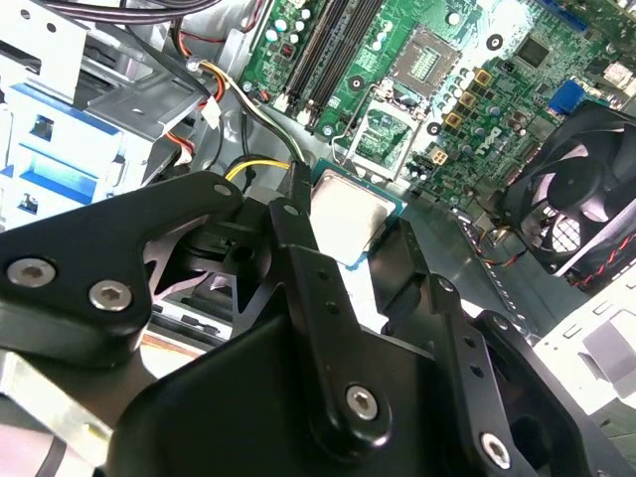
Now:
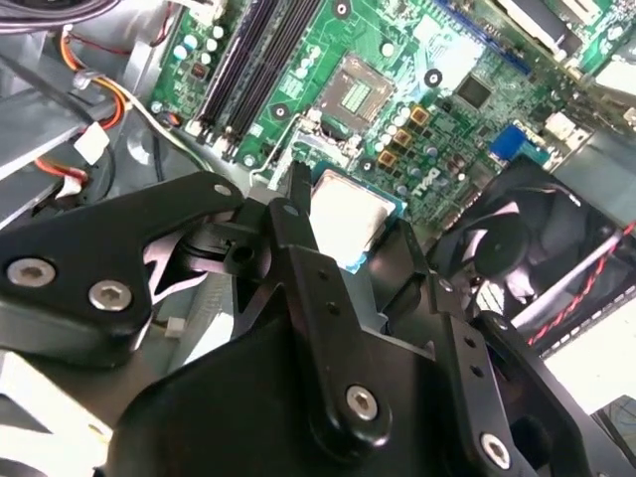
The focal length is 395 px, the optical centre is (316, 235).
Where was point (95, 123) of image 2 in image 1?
[212, 97]
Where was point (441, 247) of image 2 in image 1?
[511, 195]
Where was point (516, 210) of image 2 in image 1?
[582, 153]
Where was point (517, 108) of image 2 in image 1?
[573, 64]
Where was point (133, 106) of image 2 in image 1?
[230, 86]
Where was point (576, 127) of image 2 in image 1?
[633, 75]
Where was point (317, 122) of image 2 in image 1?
[389, 91]
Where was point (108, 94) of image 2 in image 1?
[212, 76]
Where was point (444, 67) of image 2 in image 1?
[505, 31]
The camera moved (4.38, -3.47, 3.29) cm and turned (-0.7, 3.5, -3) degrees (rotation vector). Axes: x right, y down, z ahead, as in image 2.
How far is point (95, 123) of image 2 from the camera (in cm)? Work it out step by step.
In image 1: (212, 97)
Lens distortion: small
Corrected for the turn = (212, 97) rotated by (0.7, -3.5, 3) degrees = (193, 83)
Shift in x = 193 - 95 = 98 px
Pixels from centre = 193 - 316 = -123 px
Depth = (focal length · move right - pixels from centre · move ahead) / shift = (395 · 4.38 - (-123) · 3.29) / 98 = (1730.1 - (-404.67)) / 98 = 2134.77 / 98 = 21.8 cm
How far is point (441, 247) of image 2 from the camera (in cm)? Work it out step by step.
In image 1: (511, 195)
Lens distortion: small
Corrected for the turn = (511, 195) rotated by (0.7, -3.5, 3) degrees = (484, 201)
Shift in y = 201 - 247 = -46 px
Pixels from centre = 201 - 235 = -34 px
Depth = (focal length · move down - pixels from centre · move ahead) / shift = (395 · (-3.47) - (-34) · 3.29) / (-46) = (-1370.65 - (-111.86)) / (-46) = -1258.79 / (-46) = 27.4 cm
